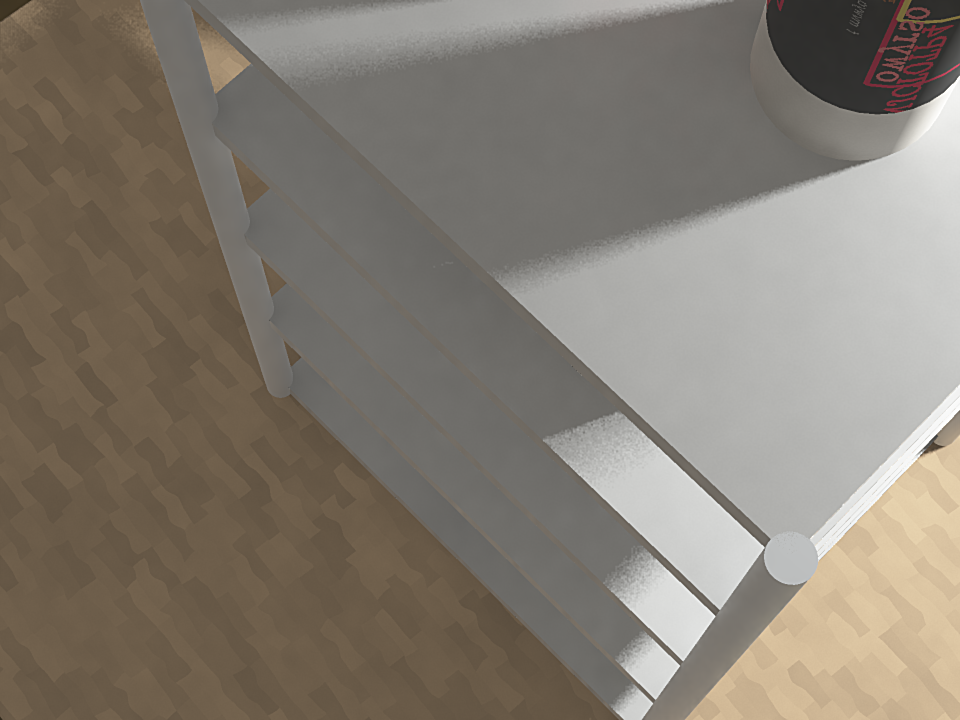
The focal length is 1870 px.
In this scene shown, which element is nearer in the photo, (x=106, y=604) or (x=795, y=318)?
(x=795, y=318)

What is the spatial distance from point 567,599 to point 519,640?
0.151 meters

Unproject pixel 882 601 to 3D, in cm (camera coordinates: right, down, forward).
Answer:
(26.1, 15.7, 121.1)

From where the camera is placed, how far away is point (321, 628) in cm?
120.2

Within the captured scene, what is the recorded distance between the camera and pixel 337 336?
3.631ft

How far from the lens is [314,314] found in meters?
1.111

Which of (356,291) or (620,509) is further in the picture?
(356,291)

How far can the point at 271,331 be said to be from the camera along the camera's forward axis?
3.703 ft

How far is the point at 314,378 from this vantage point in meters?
1.240

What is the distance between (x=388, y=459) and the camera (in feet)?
4.014

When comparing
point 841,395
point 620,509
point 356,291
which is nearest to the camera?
point 841,395

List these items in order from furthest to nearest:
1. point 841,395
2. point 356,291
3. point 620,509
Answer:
point 356,291
point 620,509
point 841,395

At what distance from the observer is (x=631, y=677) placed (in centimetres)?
104.9

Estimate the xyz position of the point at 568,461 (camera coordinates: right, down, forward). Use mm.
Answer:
(38, 44, 804)

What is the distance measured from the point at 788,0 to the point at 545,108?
0.109m

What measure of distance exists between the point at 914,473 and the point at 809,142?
1.924 feet

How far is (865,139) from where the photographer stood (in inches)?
26.95

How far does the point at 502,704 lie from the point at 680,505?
426 mm

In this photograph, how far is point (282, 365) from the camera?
1.193 meters

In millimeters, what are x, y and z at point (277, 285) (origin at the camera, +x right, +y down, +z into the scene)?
(-138, -51, 1275)

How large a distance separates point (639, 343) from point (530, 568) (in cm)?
40.6

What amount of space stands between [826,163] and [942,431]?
0.561 meters

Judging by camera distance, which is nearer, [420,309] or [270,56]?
[270,56]
